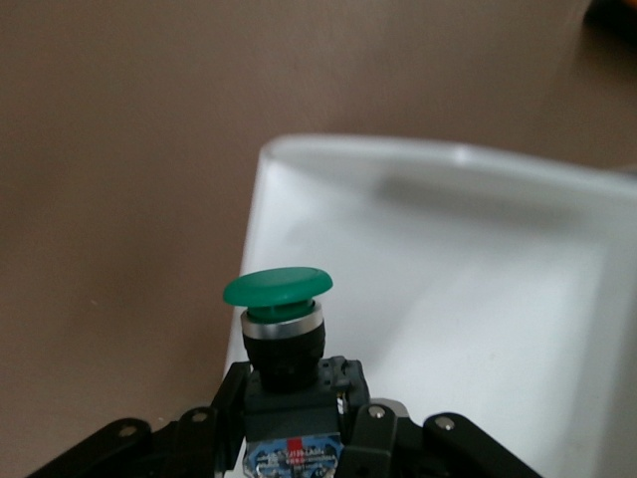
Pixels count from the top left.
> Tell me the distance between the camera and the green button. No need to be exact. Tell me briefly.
Looks like 128 mm.
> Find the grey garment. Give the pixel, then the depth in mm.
I can't find the grey garment in this picture.
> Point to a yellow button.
No yellow button in view, so I can't say.
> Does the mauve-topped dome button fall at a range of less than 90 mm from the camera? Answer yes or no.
This photo doesn't show any mauve-topped dome button.
